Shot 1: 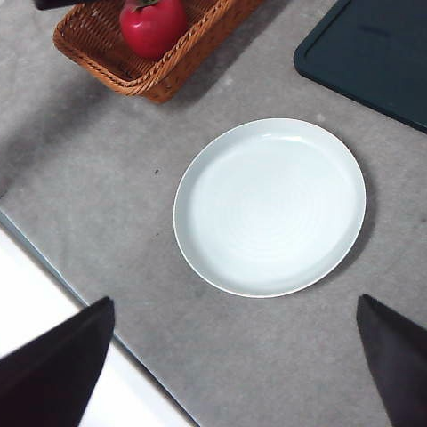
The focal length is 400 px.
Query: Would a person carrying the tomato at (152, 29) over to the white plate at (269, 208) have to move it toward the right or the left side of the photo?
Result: right
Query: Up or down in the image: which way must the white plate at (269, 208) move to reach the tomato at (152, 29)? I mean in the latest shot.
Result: up
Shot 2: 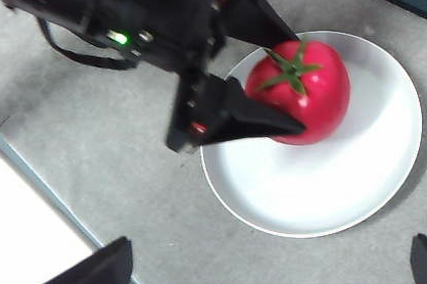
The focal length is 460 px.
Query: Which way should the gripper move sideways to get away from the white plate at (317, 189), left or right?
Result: left
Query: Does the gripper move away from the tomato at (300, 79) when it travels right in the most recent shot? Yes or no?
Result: no
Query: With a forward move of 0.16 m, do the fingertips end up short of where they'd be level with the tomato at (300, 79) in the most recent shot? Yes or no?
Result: yes
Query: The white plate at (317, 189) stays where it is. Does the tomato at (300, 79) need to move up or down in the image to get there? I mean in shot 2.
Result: down
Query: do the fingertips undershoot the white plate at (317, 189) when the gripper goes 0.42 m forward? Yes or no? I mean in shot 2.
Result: no
